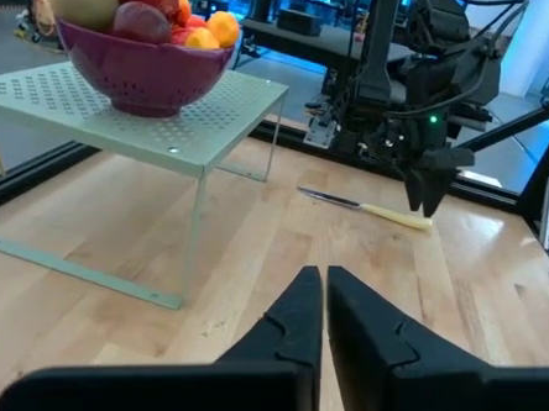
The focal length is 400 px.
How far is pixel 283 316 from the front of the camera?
0.244 feet

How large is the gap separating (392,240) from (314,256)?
0.14 m

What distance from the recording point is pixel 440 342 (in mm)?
65

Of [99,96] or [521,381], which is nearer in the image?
[521,381]

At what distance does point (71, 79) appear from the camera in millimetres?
405

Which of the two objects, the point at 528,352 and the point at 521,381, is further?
the point at 528,352

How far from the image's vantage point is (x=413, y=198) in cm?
59.0

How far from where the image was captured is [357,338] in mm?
74

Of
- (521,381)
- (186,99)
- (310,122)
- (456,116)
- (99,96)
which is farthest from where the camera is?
(456,116)

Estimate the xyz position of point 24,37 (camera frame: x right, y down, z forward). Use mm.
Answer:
(-2492, -1673, 4023)

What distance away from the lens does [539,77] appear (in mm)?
4565

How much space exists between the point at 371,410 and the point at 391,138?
0.51 m

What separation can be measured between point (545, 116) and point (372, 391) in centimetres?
77.2

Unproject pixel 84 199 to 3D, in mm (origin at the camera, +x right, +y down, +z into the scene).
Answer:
(-232, -7, 494)

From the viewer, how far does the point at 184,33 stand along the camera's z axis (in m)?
0.34

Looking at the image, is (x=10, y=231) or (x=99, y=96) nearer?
(x=99, y=96)

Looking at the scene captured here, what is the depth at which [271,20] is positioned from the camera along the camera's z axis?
4.170ft

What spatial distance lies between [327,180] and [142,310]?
415mm

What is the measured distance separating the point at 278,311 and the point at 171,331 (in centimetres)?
30.4

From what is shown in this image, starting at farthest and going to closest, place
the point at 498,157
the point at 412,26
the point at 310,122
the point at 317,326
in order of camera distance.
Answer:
the point at 498,157 > the point at 310,122 > the point at 412,26 > the point at 317,326

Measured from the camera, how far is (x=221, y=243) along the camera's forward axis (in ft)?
1.57

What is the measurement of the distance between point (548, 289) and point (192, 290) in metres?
0.48

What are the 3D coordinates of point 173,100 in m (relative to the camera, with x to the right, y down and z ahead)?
(-0.085, -0.089, 0.342)
